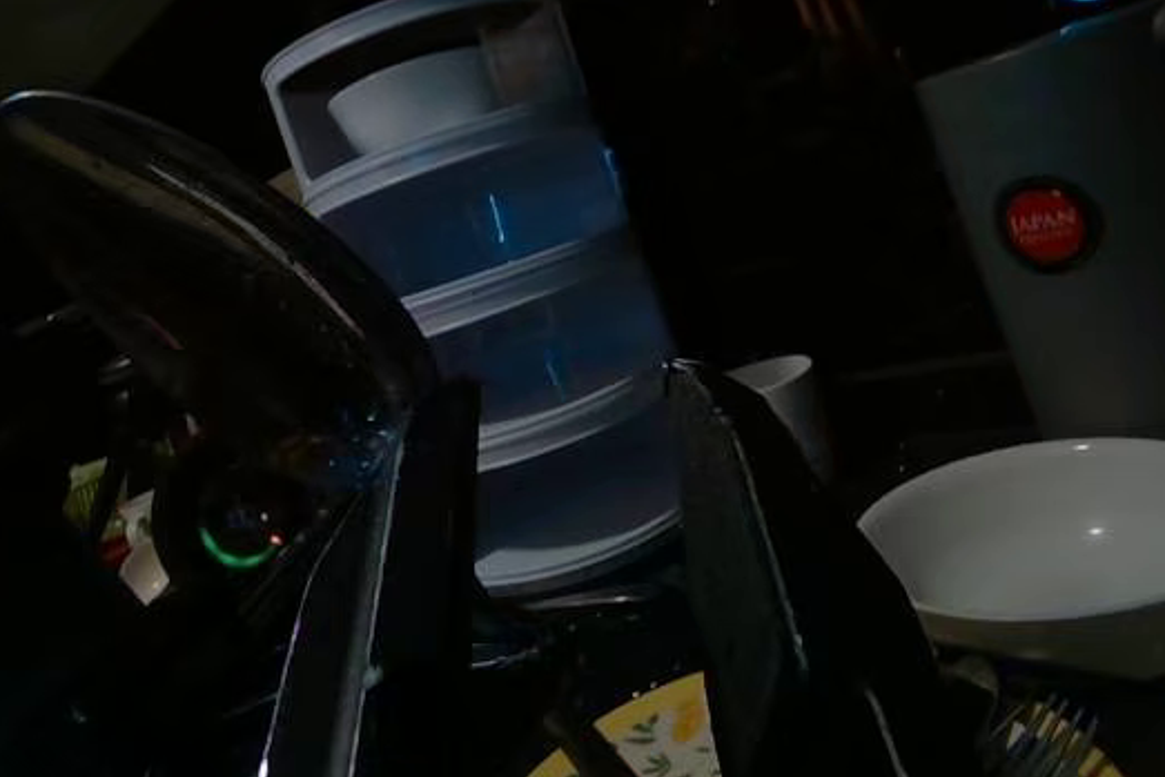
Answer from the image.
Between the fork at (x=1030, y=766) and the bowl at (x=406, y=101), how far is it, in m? ~0.461 m
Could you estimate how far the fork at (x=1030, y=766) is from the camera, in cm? ~27.9 cm
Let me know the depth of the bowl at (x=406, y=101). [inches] ~22.9 in
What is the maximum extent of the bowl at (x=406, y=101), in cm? ~10.2 cm
